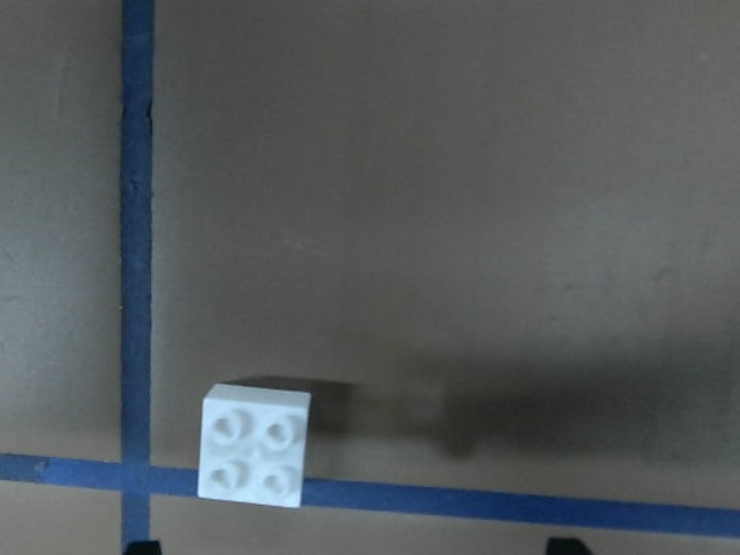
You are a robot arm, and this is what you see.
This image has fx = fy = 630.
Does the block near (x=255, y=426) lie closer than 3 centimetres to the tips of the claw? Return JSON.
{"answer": false}

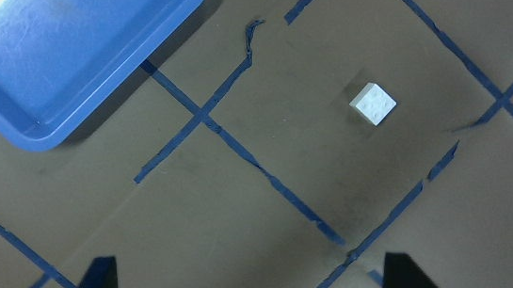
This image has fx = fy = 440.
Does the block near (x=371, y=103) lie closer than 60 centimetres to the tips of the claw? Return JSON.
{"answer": true}

